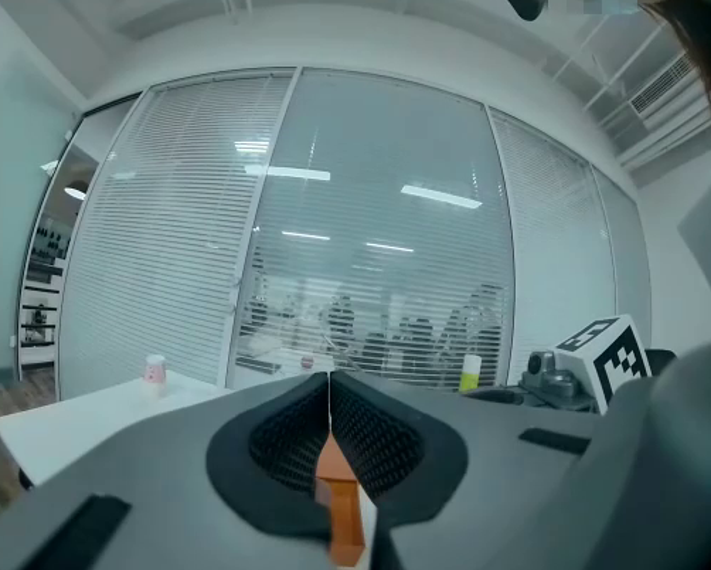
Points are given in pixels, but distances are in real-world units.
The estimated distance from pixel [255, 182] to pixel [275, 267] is 36.0cm.
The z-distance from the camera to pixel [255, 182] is 72.1cm.
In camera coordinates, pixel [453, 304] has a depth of 78.0cm.
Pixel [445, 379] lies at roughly 74.9cm from the camera.
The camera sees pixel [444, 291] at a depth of 78.0cm.
